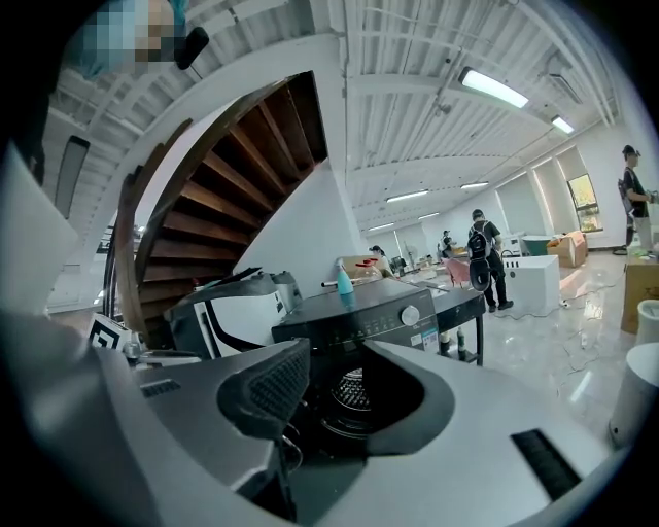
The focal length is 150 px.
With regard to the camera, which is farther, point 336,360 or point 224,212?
point 224,212

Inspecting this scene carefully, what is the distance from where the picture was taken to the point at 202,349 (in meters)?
0.62

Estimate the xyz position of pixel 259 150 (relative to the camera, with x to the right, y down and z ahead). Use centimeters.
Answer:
(-67.7, -107.8, 119.8)

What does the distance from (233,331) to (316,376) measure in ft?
1.52

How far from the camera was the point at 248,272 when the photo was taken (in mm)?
867

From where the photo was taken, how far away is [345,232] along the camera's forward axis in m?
2.01

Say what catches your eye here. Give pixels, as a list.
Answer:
- bare ceiling [412,125]

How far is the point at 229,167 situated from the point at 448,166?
420.3cm

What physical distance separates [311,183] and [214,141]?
4.567 ft

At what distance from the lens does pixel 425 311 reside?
47.7 cm

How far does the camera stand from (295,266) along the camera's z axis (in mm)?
1957

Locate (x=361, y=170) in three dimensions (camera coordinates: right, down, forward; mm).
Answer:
(560, -1751, 2594)

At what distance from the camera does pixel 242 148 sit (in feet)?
3.17

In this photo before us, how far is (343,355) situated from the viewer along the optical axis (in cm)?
48.6

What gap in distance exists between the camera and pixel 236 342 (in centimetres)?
65.1

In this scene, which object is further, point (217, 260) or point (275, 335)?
point (217, 260)

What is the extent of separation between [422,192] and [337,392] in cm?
444.7

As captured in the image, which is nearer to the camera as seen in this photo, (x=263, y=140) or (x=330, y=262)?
(x=263, y=140)
